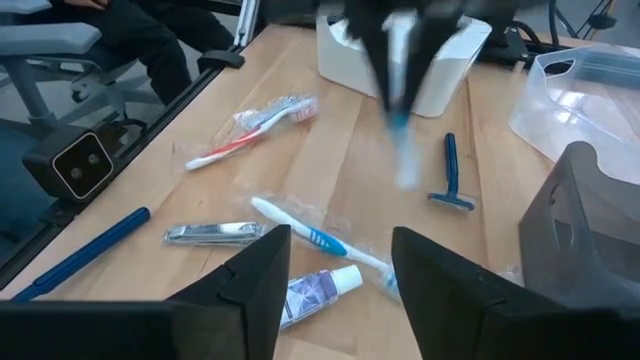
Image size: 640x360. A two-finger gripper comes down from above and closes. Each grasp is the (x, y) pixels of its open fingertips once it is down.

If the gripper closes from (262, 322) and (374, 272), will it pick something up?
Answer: Yes

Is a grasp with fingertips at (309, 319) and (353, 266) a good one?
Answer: No

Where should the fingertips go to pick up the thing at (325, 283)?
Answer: [[303, 267], [335, 323]]

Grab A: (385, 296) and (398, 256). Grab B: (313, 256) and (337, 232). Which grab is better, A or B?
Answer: B

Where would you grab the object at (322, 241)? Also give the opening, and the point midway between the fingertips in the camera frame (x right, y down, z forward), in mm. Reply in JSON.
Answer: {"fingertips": [[311, 260], [331, 226]], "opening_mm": 36, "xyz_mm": [4, 48, 259]}

